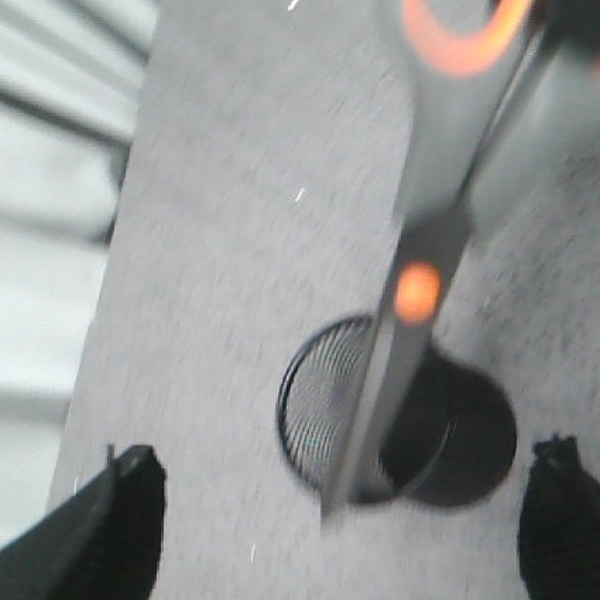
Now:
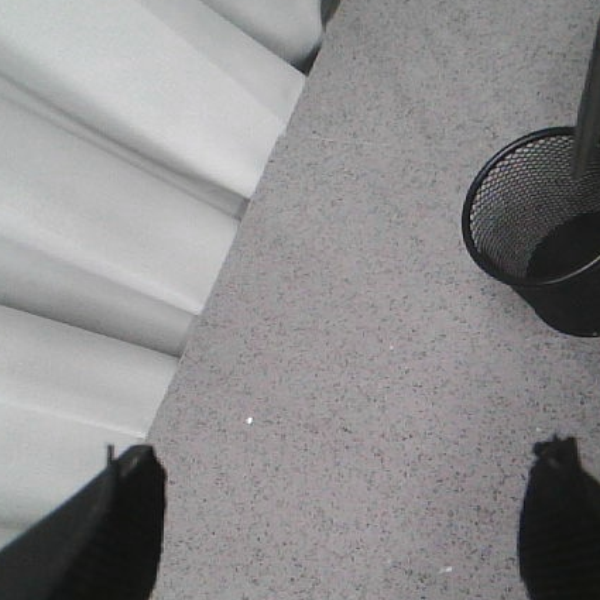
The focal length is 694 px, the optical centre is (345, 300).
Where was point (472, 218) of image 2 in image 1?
[286, 434]
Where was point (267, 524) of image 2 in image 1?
out of view
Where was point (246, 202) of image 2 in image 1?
[67, 407]
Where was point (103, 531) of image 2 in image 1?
on the gripper
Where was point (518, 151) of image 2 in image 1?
[318, 348]
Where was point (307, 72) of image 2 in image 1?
[109, 246]
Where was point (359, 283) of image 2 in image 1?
[203, 488]
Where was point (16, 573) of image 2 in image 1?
on the gripper
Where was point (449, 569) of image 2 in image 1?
out of view
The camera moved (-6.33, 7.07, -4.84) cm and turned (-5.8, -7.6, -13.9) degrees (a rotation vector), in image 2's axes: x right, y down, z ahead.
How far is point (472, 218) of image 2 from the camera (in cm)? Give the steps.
In image 1: (286, 434)
Lens distortion: small
Corrected for the turn = (286, 434) rotated by (5.8, 7.6, 13.9) degrees = (356, 356)
Shift in y = 356 - 218 = 138 px
Pixels from centre = 356 - 300 = 56 px
Depth = (focal length * move down - pixels from centre * move ahead) / shift = (694 * 7.07 - 56 * (-4.84)) / 138 = (4906.58 - (-271.04)) / 138 = 5177.62 / 138 = 37.5 cm
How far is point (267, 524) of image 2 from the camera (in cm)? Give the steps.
In image 1: out of view, so can't triangulate
Depth by eye ≈ 49.0 cm
